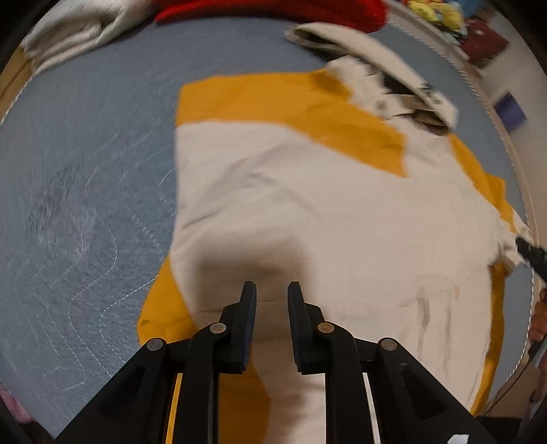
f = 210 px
depth from camera for the spot at pixel (x=348, y=311)
[mm] Roughly 175 mm
What distance separates the spot at pixel (x=428, y=304) from the spot at pixel (x=328, y=124) (mm)? Roughly 234 mm
what's the real distance the spot at pixel (x=369, y=201) to the spot at pixel (x=320, y=252)
[mm] Roughly 80 mm
